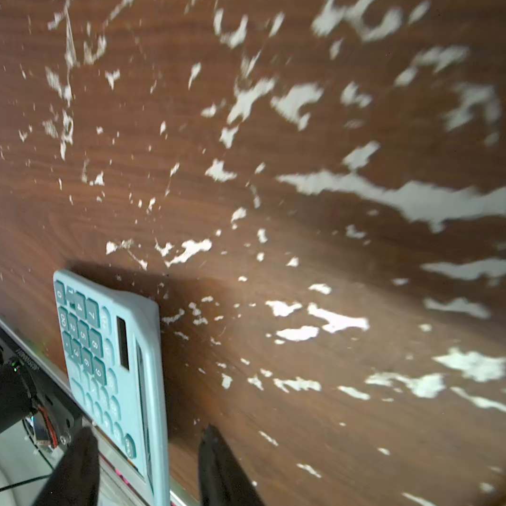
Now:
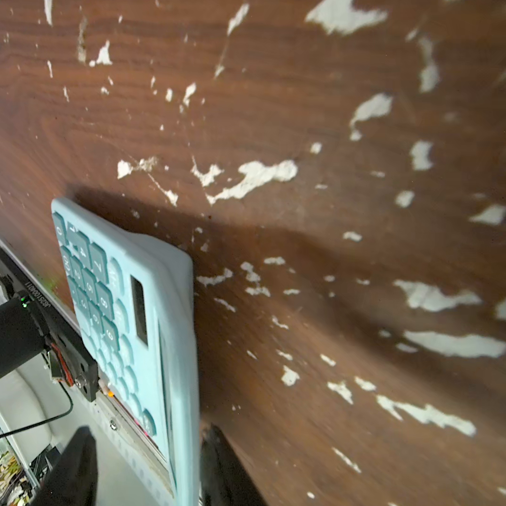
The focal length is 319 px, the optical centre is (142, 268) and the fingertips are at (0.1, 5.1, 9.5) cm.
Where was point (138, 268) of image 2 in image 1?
[121, 309]
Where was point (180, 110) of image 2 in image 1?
[147, 212]
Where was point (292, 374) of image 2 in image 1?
[227, 378]
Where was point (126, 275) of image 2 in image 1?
[113, 317]
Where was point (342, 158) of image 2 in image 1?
[233, 237]
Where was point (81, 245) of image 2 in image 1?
[78, 302]
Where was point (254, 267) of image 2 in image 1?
[196, 305]
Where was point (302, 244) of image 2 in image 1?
[219, 286]
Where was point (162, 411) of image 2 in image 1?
[141, 430]
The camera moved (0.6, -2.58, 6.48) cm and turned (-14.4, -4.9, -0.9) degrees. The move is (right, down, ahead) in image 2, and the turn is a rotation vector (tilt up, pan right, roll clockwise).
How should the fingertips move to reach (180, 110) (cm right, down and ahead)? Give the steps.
In image 1: (147, 212)
Lens distortion: small, but non-square pixels can throw off triangulation
Depth: about 11.7 cm
Right of the camera: about 1.4 cm
Down from the camera: about -5.4 cm
Offset = (right, down, depth) - fingertips = (1.4, -5.4, 11.7) - (0.1, 5.1, 9.5) = (1.3, -10.5, 2.2) cm
Would the fingertips close on that exact spot? no
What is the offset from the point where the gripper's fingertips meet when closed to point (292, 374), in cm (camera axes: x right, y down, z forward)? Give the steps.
In image 1: (227, 378)
Lens distortion: small
With the camera's turn undone = (227, 378) rotated by (14.4, 4.9, 0.9) degrees = (251, 297)
Shift in y = 297 - 374 = -77 px
Pixels from centre = 297 - 268 = 29 px
Depth = (focal length * move down - pixels from centre * move ahead) / shift = (319 * (-2.58) - 29 * 6.48) / (-77) = (-823.02 - 187.92) / (-77) = -1010.94 / (-77) = 13.1 cm
Right of the camera: about 6.2 cm
Down from the camera: about 4.0 cm
Offset = (right, down, depth) - fingertips = (6.2, 4.0, 13.1) - (0.1, 5.1, 9.5) = (6.1, -1.1, 3.6) cm
Would the fingertips close on that exact spot? no
